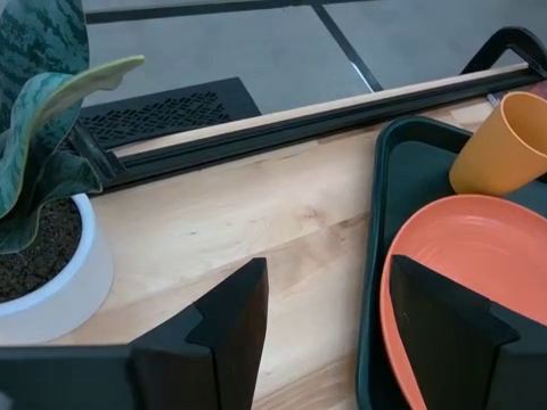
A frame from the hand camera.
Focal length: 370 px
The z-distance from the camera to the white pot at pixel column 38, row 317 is 0.21m.
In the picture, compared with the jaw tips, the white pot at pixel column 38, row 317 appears lower.
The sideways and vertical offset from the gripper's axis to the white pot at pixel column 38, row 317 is 0.16m to the left and 0.07m down.
